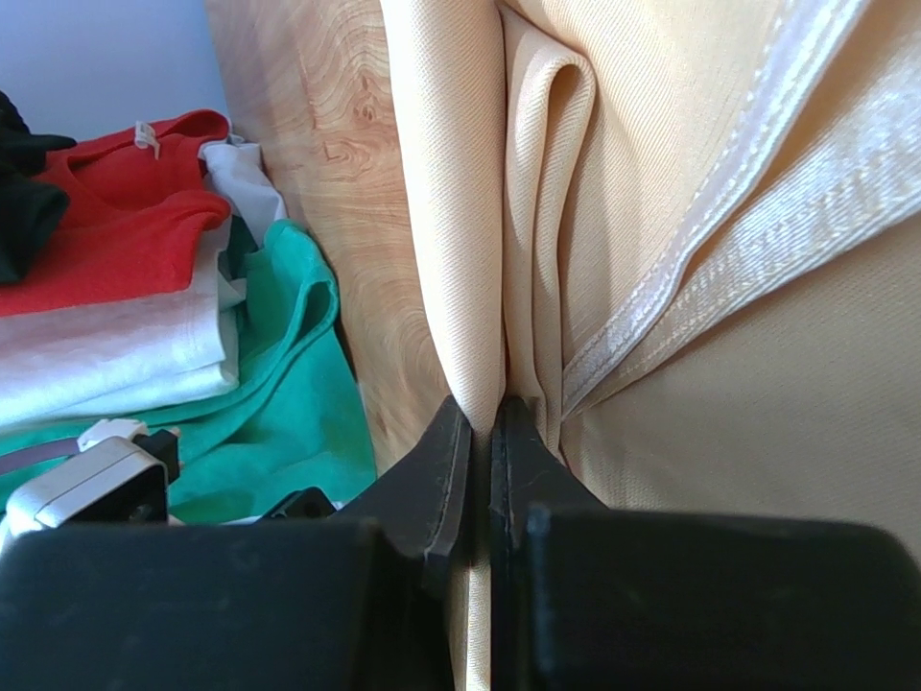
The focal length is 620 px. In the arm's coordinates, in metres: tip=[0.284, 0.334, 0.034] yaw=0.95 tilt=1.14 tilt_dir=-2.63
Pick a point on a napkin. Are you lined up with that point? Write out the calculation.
Napkin: pixel (811, 432)
Where the gripper would land if it went straight down: (550, 393)
Offset right in the picture ≈ 0.068 m
Offset up in the picture ≈ 0.030 m (measured in the arm's xy plane; from this camera angle, the point appears below the landing spot)
Picture right, in the arm's axes = (cos(yaw), sin(yaw)) = (cos(0.95), sin(0.95)) = (0.582, 0.813)
Picture up, in the arm's axes = (-sin(yaw), cos(yaw)) = (-0.813, 0.582)
Move = offset right × picture right + offset up × picture up = 0.068 × (0.582, 0.813) + 0.030 × (-0.813, 0.582) = (0.015, 0.073) m
Goal = tip + move = (0.284, 0.334) + (0.015, 0.073) = (0.299, 0.407) m
Distance to move = √(0.015² + 0.073²) = 0.075 m
Lined up (within 0.02 m)? 0.075 ≥ 0.02, so no
